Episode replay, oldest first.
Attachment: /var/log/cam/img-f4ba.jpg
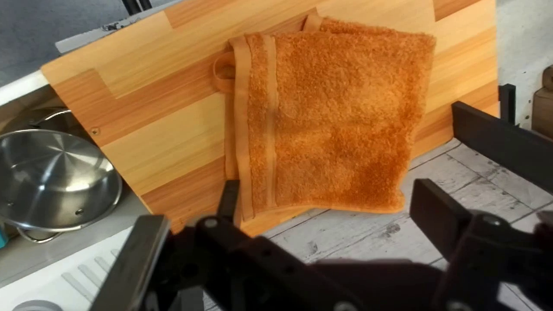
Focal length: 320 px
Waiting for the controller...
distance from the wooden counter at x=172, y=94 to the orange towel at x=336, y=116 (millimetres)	152
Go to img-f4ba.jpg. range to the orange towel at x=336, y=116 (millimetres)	303
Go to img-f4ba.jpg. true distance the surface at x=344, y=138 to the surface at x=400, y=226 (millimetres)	106
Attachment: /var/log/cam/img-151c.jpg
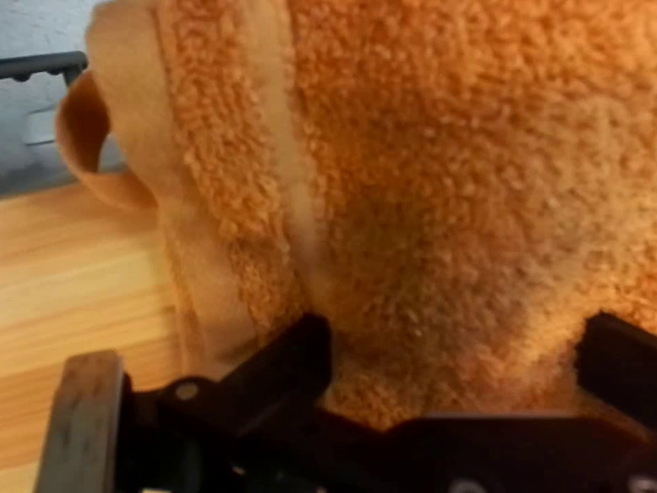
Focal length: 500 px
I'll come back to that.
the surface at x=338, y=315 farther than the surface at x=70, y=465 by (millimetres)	48
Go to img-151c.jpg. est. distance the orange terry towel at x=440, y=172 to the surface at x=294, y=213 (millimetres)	36
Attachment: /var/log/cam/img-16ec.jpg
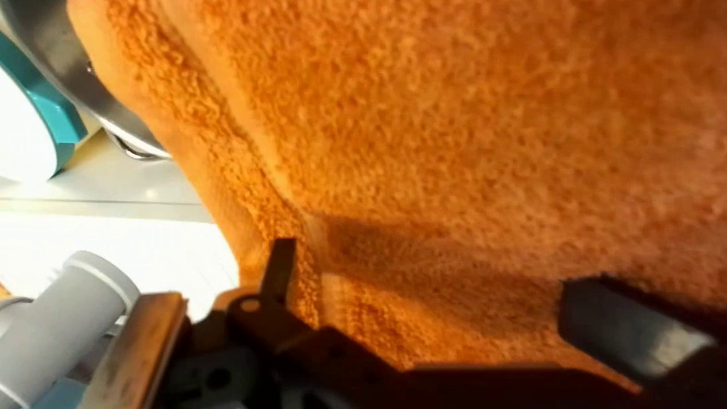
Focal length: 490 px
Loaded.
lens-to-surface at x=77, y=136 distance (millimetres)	270
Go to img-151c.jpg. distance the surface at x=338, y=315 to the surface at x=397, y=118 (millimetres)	53
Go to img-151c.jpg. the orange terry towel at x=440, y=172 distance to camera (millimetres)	105
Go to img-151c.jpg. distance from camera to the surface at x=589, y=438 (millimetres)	84
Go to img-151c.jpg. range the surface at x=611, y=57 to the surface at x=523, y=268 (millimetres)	46
